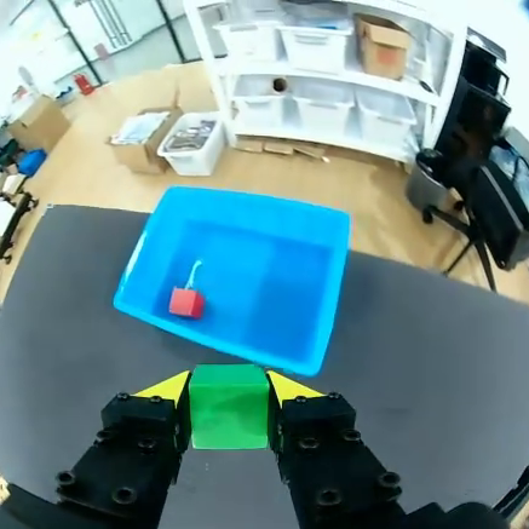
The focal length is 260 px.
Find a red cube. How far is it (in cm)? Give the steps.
Location: (188, 302)
Edges: (171, 300), (202, 305)
Span in the image = √((202 - 171)² + (305 - 300)²) = 31 px
Real span ≈ 3.6 cm
Distance = focal length × real span / span in the image = 260 × 3.6 / 31 = 30.2 cm
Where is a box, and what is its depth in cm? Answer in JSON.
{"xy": [45, 132], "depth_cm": 185.2}
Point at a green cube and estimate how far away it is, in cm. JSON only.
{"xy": [228, 394], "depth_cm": 9.8}
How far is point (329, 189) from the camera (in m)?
1.177
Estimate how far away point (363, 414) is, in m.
0.231
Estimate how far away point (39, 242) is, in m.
0.429
